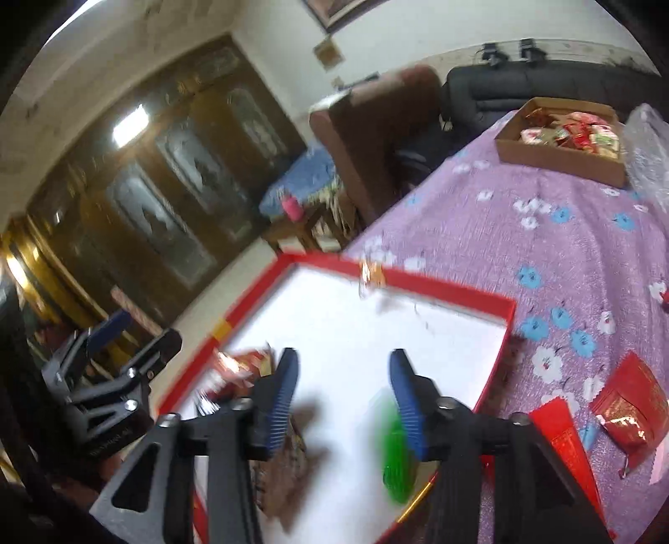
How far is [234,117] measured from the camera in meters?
2.347

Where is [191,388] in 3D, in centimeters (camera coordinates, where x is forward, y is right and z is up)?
(25.2, -17.7, -11.8)

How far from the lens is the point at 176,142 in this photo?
6.792 feet

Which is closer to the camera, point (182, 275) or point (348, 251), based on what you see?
point (348, 251)

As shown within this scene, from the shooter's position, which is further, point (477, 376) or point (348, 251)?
point (348, 251)

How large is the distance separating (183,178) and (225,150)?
582mm

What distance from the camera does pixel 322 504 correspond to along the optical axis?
0.395 feet

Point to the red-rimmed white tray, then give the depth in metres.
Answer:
(438, 289), 0.169 metres

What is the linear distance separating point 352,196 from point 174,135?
2.321 metres

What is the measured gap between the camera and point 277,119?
2.633 meters

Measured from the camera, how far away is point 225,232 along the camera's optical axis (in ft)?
9.112

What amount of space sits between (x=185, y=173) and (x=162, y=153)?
39.8 centimetres

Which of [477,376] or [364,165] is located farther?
[364,165]

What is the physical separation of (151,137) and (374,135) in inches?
98.88

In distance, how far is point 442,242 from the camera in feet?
0.780

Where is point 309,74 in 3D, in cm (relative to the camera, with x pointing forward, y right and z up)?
(197.0, -32.0, 220.6)

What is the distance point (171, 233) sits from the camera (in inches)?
93.96

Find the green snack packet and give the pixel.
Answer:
(394, 465)

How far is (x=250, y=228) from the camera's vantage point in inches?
115.77
